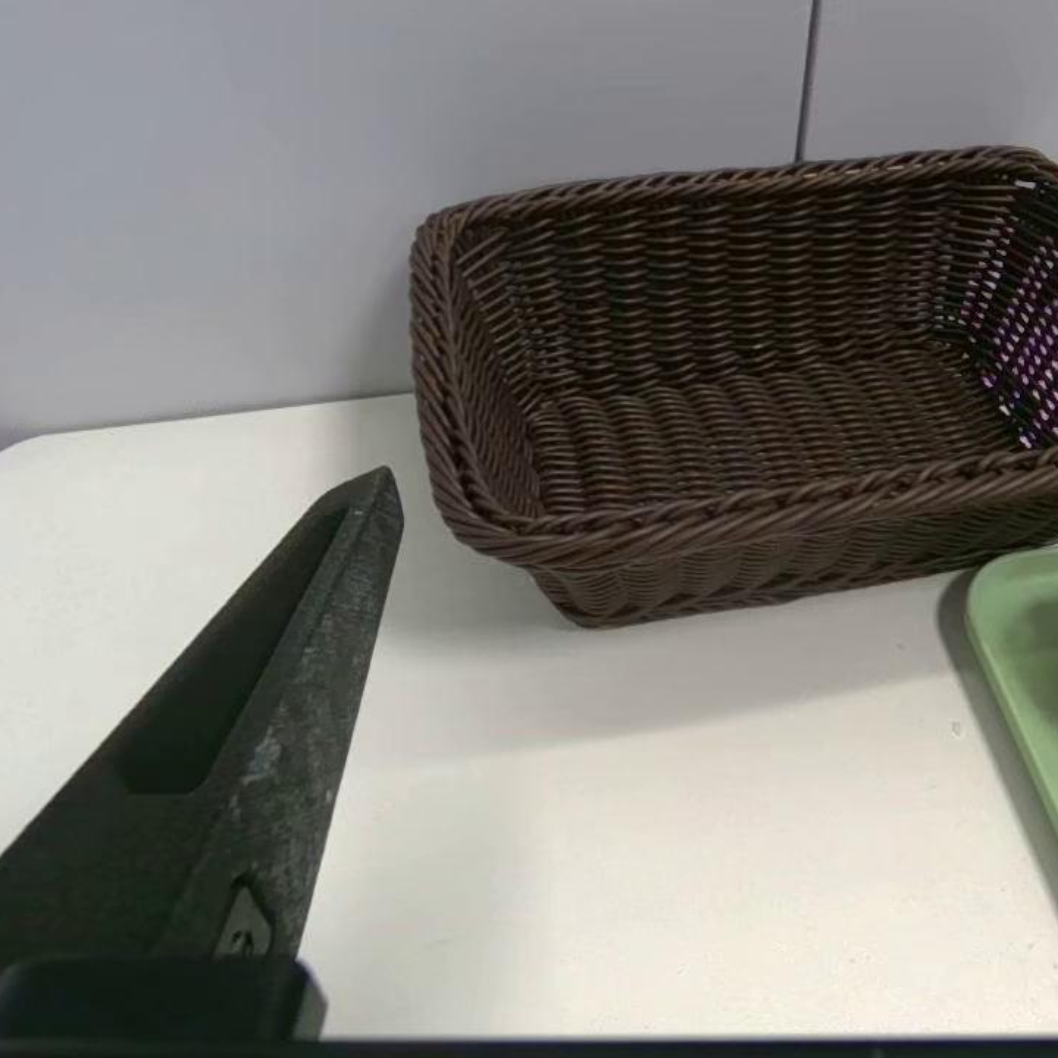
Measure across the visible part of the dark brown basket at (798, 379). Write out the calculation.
Physical size ≈ 18.9 cm
Edge pixels: (802, 165), (862, 584)
Size in the image = sqrt((862 - 802)^2 + (584 - 165)^2) = 423 px
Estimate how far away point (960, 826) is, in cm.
33.6
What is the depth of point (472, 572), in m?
0.41
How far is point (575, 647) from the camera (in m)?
0.38
